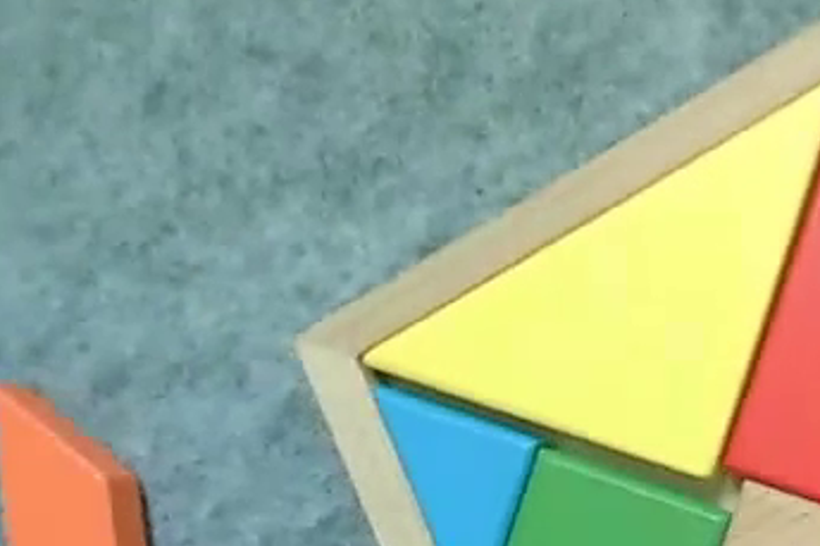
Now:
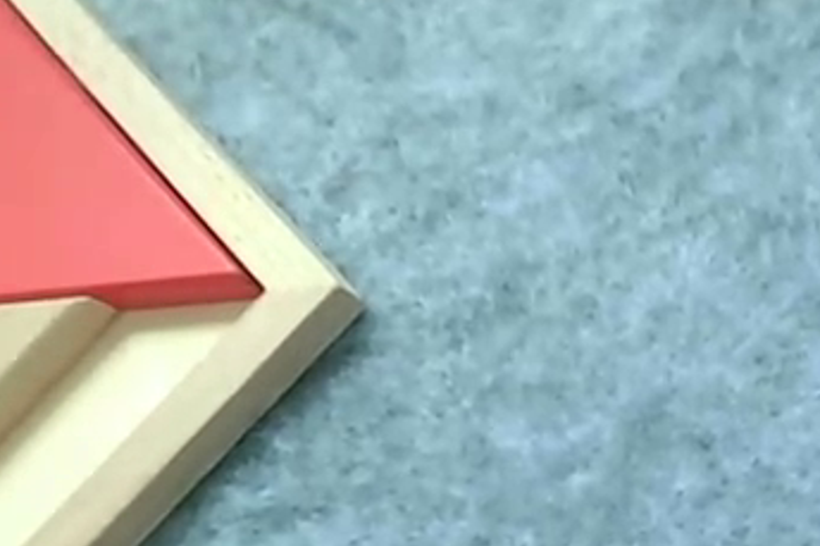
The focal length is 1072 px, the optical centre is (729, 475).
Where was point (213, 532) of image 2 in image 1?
out of view
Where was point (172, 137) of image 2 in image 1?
out of view
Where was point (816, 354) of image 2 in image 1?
out of view
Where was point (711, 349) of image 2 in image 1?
out of view
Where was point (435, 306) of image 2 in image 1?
out of view
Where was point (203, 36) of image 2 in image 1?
out of view
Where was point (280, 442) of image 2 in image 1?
out of view
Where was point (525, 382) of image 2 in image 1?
out of view
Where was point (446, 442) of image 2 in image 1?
out of view
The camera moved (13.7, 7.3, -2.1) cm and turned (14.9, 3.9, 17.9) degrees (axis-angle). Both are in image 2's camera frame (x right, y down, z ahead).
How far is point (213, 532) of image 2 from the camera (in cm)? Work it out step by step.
Same point in image 1: out of view, so can't triangulate
Estimated depth ~ 17.3 cm
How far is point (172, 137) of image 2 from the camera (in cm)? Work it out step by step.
Same point in image 1: out of view, so can't triangulate
Estimated depth ~ 18.3 cm
